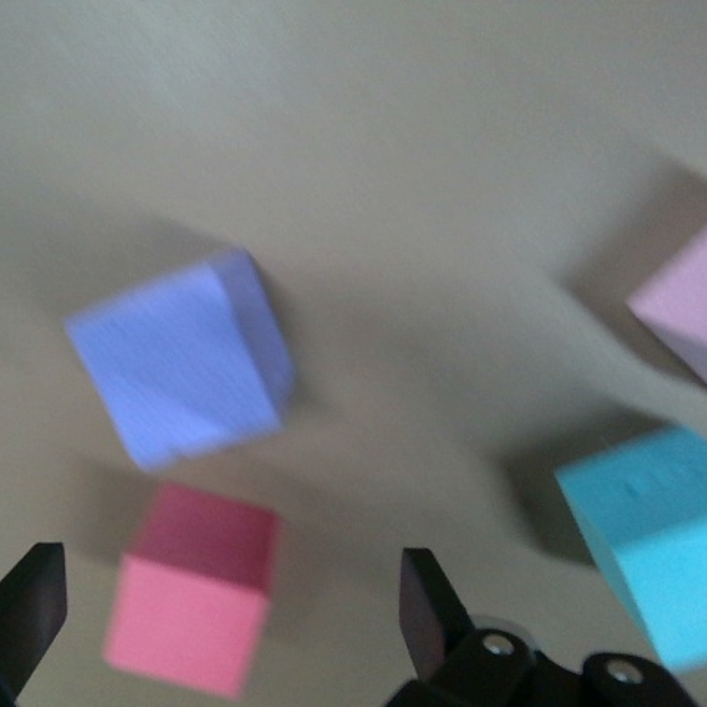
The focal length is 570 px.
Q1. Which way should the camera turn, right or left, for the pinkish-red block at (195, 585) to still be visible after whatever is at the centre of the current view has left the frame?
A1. left

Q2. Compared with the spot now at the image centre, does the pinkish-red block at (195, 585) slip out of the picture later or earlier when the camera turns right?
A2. earlier

